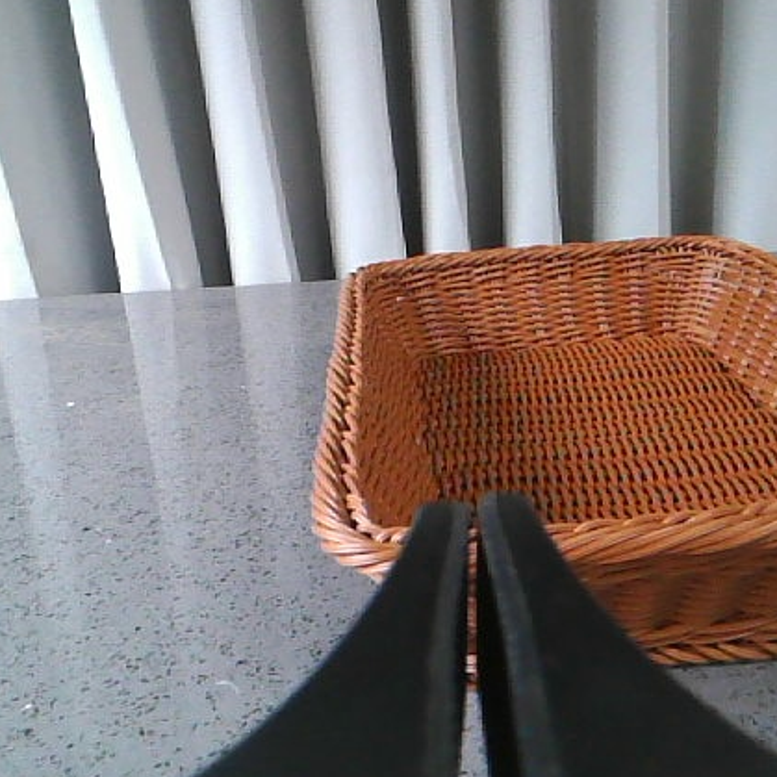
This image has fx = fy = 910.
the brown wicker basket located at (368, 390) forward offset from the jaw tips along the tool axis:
244 mm.
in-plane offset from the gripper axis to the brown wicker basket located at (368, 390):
45 mm to the left and 80 mm down.
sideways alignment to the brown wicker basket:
45 mm to the left.
